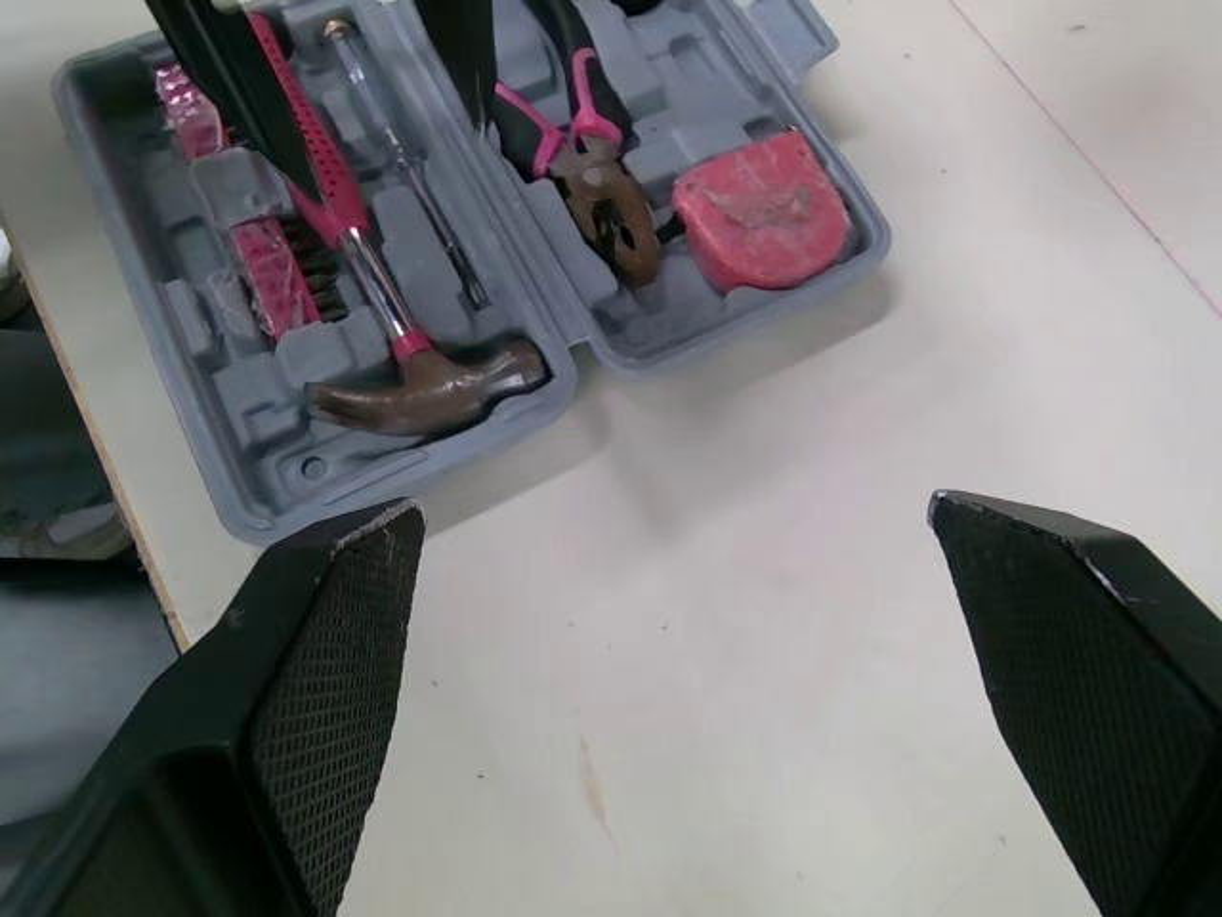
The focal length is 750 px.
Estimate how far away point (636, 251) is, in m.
0.27
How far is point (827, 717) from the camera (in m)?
0.24
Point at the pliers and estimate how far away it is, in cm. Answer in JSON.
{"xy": [608, 201], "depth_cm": 26.9}
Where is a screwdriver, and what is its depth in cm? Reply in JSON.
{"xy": [340, 33], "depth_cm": 28.3}
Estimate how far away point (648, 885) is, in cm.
22.0
